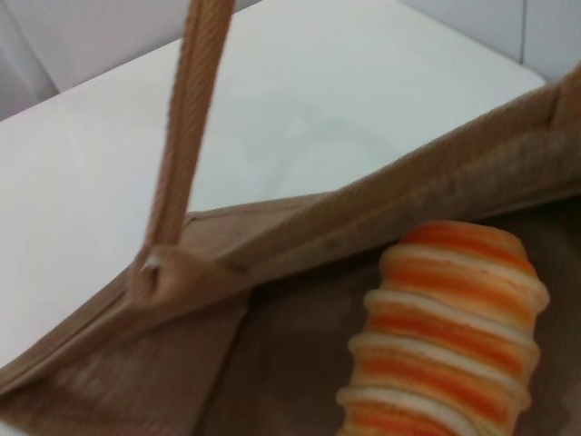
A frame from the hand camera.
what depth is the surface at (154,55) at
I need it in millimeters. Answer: 707 mm
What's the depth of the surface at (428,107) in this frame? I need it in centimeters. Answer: 48.9 cm
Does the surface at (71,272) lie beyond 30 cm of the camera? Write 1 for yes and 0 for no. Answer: 1
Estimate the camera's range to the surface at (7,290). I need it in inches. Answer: 17.7 in
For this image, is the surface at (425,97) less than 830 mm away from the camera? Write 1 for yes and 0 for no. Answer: 1
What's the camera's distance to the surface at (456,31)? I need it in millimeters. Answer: 566 mm
